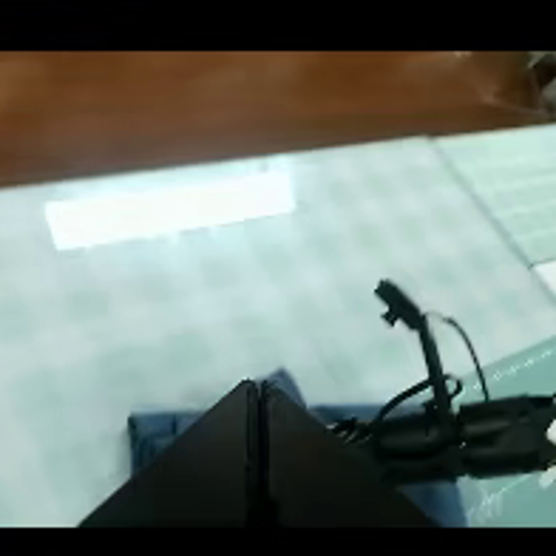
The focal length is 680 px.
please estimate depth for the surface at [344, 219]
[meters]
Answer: 0.862 metres
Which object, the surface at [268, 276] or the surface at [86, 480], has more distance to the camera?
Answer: The surface at [268, 276]
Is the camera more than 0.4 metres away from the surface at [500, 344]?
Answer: Yes
